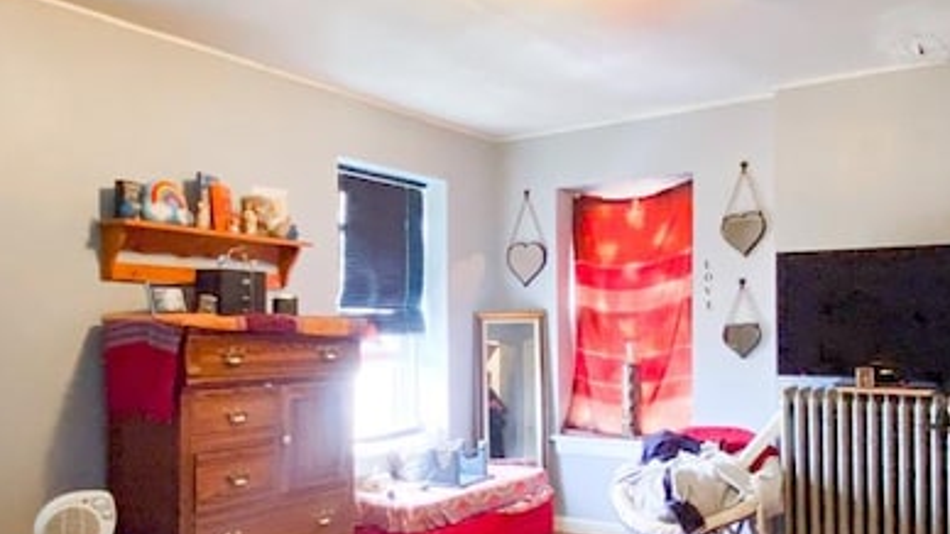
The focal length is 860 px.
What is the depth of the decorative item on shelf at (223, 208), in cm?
358.0
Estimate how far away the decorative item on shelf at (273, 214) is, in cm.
382.4
